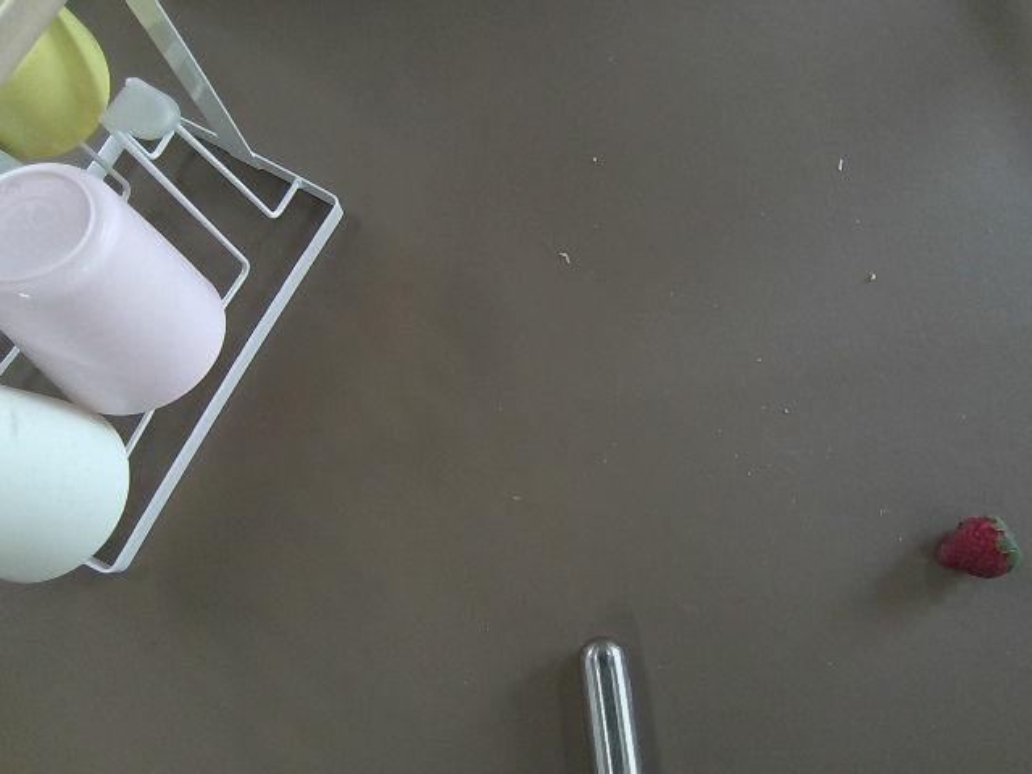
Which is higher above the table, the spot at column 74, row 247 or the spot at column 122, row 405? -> spot at column 74, row 247
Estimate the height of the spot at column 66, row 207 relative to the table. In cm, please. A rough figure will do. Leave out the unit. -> 16
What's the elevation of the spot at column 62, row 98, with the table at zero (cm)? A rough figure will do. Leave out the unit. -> 10
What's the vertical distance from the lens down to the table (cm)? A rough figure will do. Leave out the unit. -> 40
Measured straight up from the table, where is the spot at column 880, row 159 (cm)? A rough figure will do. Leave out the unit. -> 0
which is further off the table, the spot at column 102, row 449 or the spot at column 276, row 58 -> spot at column 102, row 449
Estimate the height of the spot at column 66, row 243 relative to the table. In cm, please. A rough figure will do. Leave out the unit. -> 16
